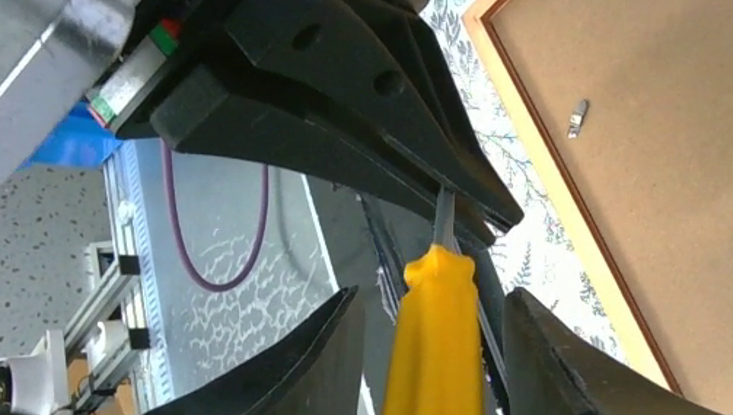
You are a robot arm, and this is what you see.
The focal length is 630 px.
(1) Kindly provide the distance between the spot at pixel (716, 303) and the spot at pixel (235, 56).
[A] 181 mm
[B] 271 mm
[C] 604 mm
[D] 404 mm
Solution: B
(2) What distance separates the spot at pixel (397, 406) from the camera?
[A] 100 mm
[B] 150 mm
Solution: A
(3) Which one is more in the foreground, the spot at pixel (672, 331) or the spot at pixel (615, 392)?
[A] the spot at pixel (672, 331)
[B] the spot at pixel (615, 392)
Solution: B
